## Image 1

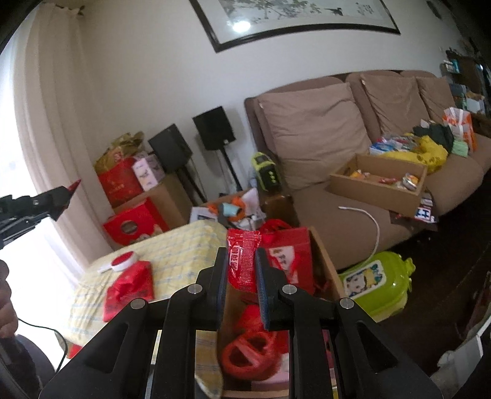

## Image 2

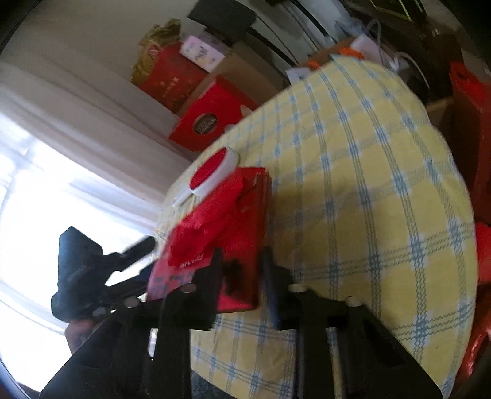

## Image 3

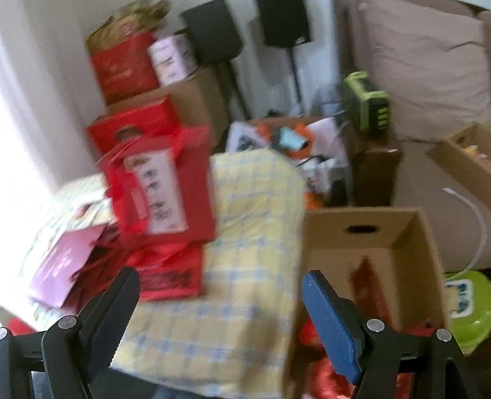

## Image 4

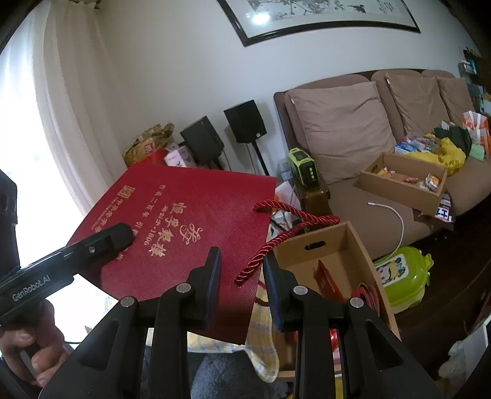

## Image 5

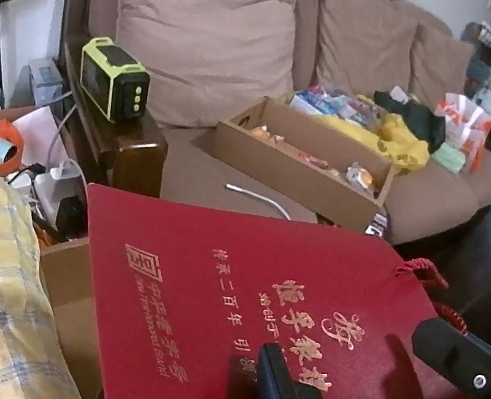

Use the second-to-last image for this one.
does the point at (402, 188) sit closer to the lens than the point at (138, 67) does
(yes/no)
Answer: Yes
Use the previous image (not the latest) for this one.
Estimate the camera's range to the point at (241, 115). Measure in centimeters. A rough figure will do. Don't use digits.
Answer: Ninety-six centimetres
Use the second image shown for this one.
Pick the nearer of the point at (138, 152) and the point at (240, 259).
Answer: The point at (240, 259)
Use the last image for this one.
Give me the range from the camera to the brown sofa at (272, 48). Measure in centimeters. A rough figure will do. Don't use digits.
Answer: One hundred centimetres
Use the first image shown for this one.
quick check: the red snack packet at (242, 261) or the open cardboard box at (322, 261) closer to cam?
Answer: The red snack packet
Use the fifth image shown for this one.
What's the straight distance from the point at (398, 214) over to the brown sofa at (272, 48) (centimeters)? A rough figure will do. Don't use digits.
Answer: Fifty-five centimetres
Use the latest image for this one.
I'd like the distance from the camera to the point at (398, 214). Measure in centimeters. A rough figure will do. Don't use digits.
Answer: Ninety-two centimetres
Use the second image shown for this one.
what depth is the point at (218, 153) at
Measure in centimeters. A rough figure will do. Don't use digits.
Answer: Twenty-eight centimetres
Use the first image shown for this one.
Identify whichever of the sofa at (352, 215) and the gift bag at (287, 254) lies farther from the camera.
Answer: The sofa
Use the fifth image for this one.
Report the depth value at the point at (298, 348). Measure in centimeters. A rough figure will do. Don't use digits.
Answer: Fourteen centimetres
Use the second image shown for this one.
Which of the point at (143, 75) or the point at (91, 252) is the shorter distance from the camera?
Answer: The point at (91, 252)
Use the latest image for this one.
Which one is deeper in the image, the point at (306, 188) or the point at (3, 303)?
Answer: The point at (306, 188)
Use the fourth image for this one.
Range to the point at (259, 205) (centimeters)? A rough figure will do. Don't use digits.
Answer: Fifteen centimetres
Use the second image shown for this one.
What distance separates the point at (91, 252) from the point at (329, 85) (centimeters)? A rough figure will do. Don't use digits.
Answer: Thirty-nine centimetres
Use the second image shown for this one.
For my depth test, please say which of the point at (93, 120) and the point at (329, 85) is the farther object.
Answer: The point at (93, 120)
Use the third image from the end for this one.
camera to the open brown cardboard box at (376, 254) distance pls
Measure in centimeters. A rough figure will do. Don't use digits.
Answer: Forty-eight centimetres
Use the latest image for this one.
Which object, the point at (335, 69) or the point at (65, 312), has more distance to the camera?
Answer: The point at (335, 69)
